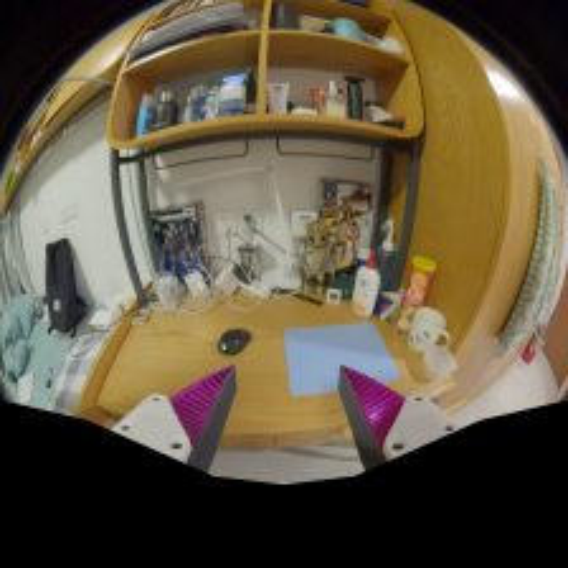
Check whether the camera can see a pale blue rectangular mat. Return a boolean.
true
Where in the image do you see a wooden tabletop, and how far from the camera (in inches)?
(178, 376), 18.0 in
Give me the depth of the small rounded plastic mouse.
20.8 in
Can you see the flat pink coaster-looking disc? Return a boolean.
false
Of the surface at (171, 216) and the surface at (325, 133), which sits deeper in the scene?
the surface at (171, 216)
